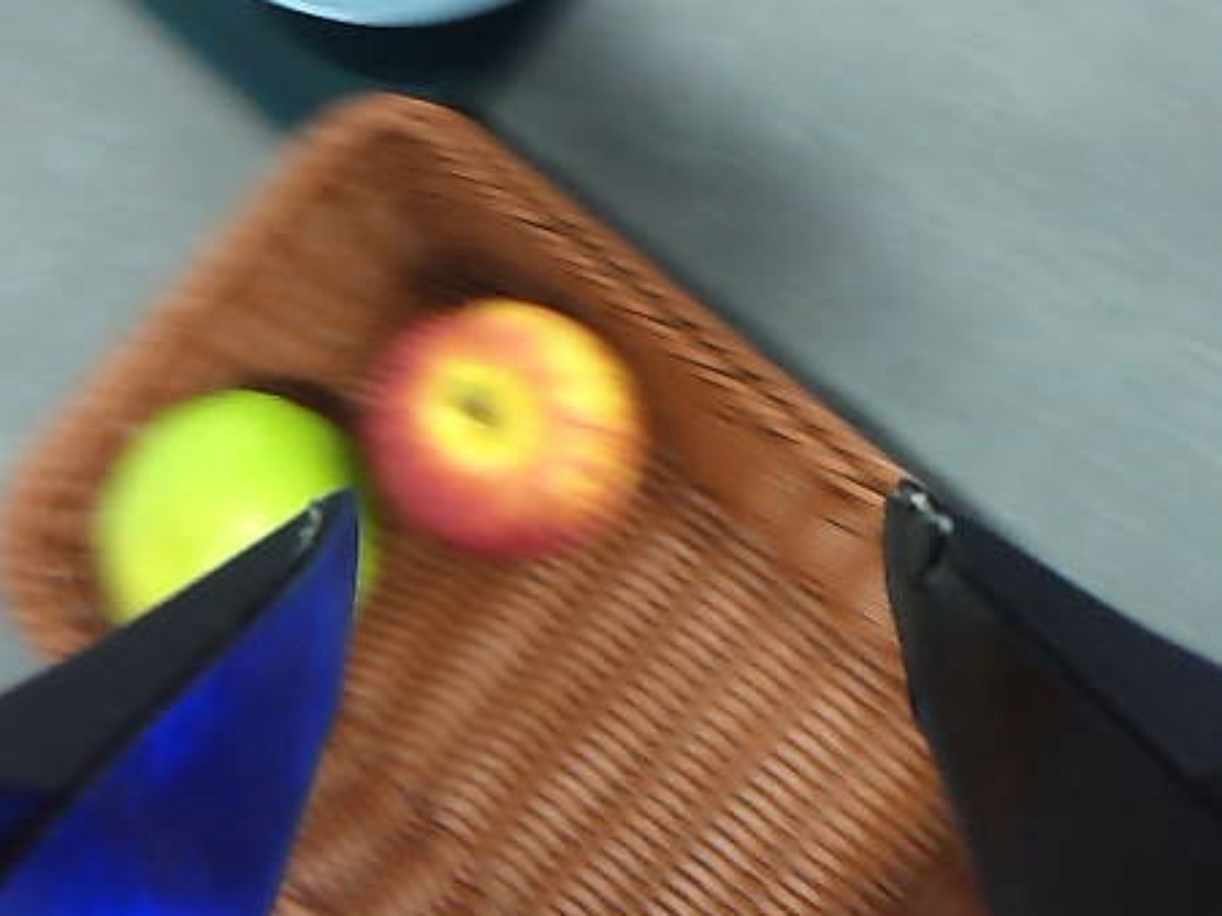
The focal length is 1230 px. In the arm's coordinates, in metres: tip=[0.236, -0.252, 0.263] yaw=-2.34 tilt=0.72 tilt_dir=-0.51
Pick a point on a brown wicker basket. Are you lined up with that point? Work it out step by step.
Brown wicker basket: at (648, 724)
Where the gripper would land if lowered vertically: (816, 634)
Error right in the image: about -0.051 m
Error up in the image: about -0.025 m
Image right, in the arm's axes = (cos(yaw), sin(yaw)) = (cos(-2.34), sin(-2.34)) = (-0.696, -0.718)
Image up, in the arm's axes = (-sin(yaw), cos(yaw)) = (0.718, -0.696)
Move = error right * image right + error up * image up = -0.051 * (-0.696, -0.718) + (-0.025) * (0.718, -0.696) = (0.018, 0.054) m
Target = tip + move = (0.236, -0.252) + (0.018, 0.054) = (0.254, -0.198) m
Distance to move = sqrt(0.018^2 + 0.054^2) = 0.057 m
Lined up (within 0.02 m)? 0.057 >= 0.02, so no
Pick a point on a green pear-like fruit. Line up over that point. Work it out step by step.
Green pear-like fruit: at (228, 464)
Where the gripper would land if lowered vertically: (816, 634)
Error right in the image: about -0.156 m
Error up in the image: about 0.046 m
Image right, in the arm's axes = (cos(yaw), sin(yaw)) = (cos(-2.34), sin(-2.34)) = (-0.696, -0.718)
Image up, in the arm's axes = (-sin(yaw), cos(yaw)) = (0.718, -0.696)
Move = error right * image right + error up * image up = -0.156 * (-0.696, -0.718) + 0.046 * (0.718, -0.696) = (0.142, 0.080) m
Target = tip + move = (0.236, -0.252) + (0.142, 0.080) = (0.378, -0.172) m
Distance to move = sqrt(0.142^2 + 0.080^2) = 0.163 m
Lined up to begin with (within 0.02 m)? 0.163 >= 0.02, so no
